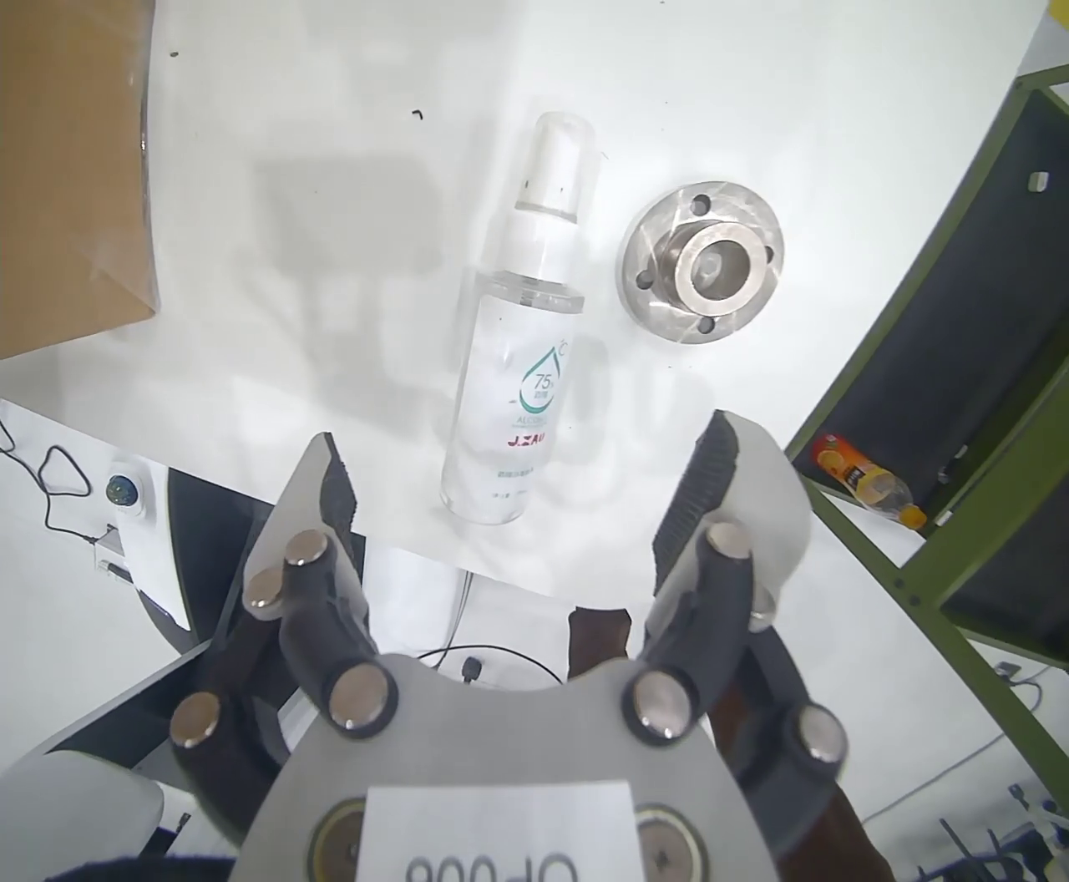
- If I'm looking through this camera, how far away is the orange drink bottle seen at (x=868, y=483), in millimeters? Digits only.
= 598
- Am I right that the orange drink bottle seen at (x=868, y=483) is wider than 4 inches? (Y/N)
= N
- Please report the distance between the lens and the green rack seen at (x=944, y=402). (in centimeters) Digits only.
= 64.1
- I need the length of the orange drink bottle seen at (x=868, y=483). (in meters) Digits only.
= 0.201
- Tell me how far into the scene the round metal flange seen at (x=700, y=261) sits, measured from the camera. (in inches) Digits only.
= 5.7
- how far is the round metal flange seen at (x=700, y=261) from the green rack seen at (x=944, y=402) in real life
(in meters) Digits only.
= 0.846
